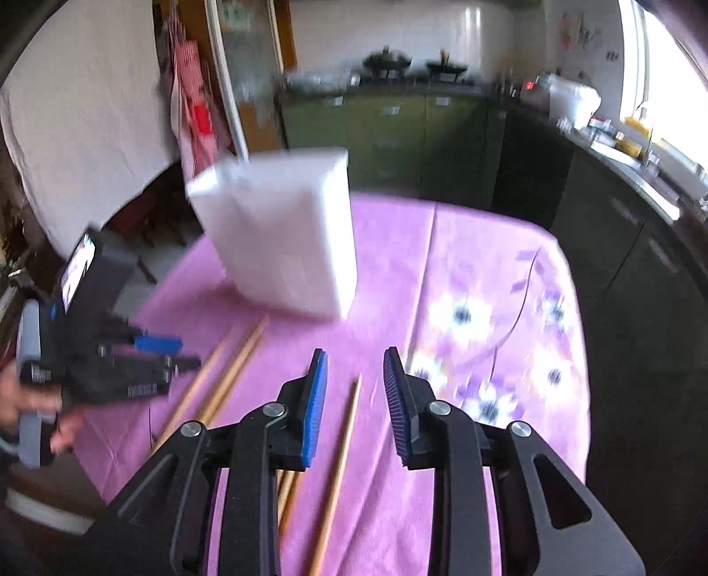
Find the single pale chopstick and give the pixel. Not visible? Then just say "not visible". [343, 448]
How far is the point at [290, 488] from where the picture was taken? The camera is 0.178 m from the point at [290, 488].
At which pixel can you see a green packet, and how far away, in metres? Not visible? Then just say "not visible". not visible
